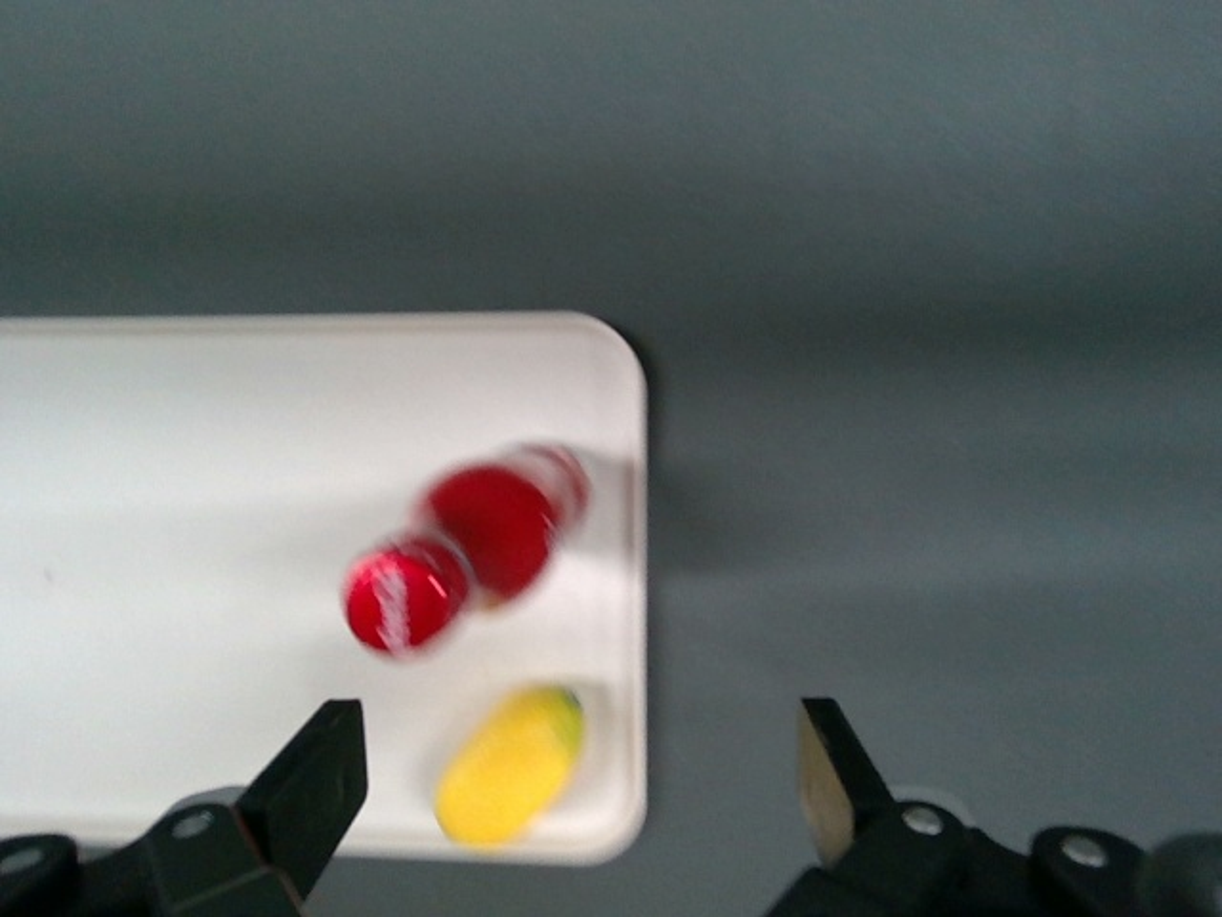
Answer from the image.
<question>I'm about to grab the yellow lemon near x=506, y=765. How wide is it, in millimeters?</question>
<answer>47</answer>
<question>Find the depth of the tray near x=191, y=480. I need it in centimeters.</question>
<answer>36.2</answer>
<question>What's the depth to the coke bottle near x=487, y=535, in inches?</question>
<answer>9.2</answer>
